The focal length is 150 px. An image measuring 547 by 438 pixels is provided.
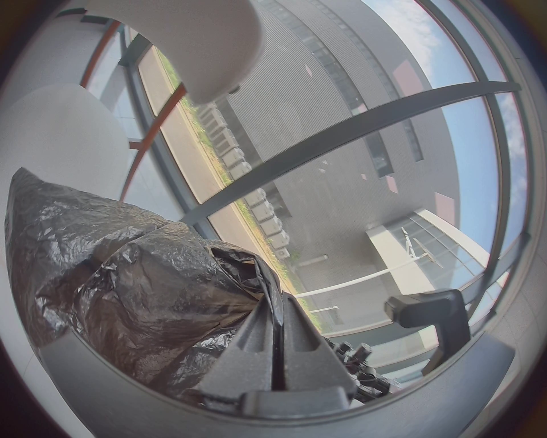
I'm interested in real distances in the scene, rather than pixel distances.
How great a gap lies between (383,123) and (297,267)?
34.09 inches

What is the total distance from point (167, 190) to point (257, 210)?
53.4 centimetres

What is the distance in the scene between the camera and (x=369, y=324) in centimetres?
102.9

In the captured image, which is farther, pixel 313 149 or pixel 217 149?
pixel 217 149

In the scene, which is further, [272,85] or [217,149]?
[217,149]

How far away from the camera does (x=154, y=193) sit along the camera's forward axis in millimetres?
638

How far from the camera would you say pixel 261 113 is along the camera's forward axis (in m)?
0.604

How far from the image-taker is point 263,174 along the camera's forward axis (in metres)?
0.530

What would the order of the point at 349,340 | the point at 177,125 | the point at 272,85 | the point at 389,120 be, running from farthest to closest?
the point at 349,340 → the point at 177,125 → the point at 272,85 → the point at 389,120

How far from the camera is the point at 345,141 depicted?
0.422 metres

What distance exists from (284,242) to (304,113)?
0.681 m

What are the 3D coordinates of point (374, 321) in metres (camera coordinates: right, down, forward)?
(0.938, 0.951, 1.041)

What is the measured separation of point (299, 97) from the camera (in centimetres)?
54.6

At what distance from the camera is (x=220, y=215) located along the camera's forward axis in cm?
86.2

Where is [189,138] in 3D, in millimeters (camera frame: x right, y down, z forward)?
(-490, -471, 711)

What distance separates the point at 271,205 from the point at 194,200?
46.1 centimetres

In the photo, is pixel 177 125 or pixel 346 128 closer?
pixel 346 128

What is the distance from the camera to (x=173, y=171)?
72.8cm

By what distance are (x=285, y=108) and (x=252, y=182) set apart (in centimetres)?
39.6

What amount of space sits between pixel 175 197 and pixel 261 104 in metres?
0.685

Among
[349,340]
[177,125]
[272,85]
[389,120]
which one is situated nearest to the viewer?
[389,120]

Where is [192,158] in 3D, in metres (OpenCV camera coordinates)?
(-0.480, -0.357, 0.757)

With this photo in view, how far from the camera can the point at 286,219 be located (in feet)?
2.620
